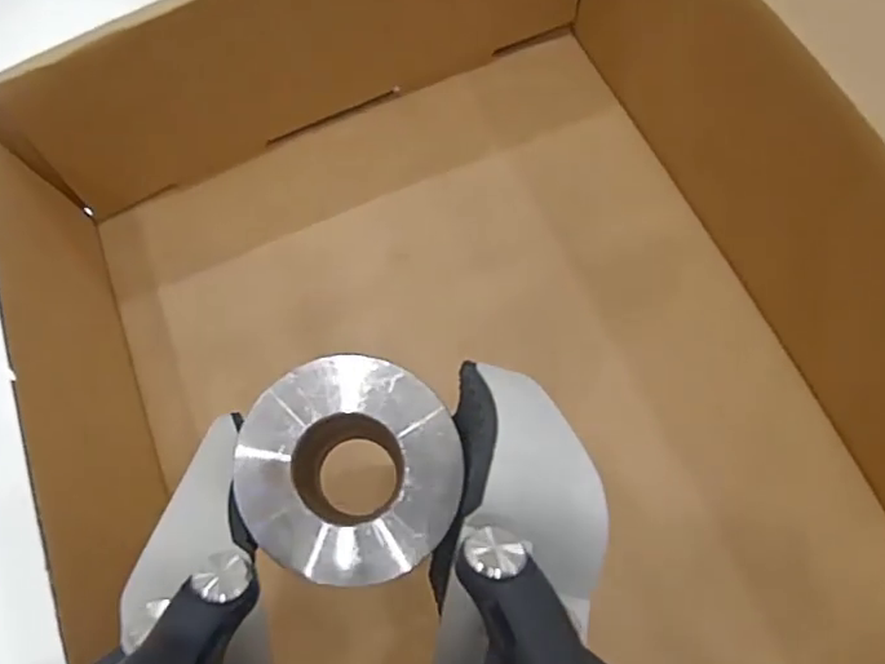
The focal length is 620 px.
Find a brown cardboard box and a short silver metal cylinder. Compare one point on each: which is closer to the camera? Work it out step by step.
Brown cardboard box: pixel (752, 138), depth ~ 17.3 cm
Short silver metal cylinder: pixel (339, 399), depth ~ 10.7 cm
Compare the depths: 10.7 < 17.3
Closer: short silver metal cylinder
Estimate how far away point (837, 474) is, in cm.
17.7
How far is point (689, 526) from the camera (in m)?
0.179
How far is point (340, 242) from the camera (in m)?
0.224
